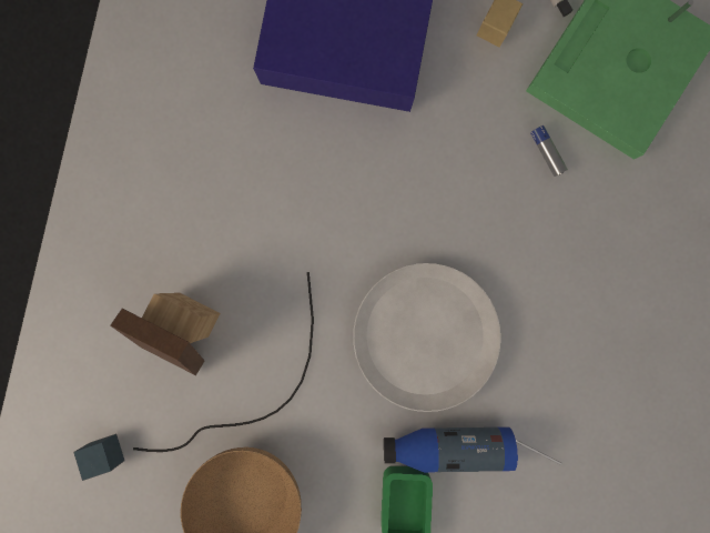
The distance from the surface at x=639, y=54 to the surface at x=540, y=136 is 16.6 centimetres.
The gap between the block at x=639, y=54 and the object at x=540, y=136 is 3.1 centimetres.
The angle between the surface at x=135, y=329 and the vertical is 71°.
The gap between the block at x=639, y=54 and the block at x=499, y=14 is 5.9 centimetres.
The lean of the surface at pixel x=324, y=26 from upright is 90°.
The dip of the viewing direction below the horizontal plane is 88°.
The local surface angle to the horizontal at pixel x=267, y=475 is 0°.
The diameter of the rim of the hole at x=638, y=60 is 3.2 centimetres.
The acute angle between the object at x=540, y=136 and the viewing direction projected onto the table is 24°.
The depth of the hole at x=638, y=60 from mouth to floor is 0.7 centimetres.
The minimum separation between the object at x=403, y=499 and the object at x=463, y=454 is 0.5 centimetres.
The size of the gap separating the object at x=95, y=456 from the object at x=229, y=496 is 9.5 centimetres.
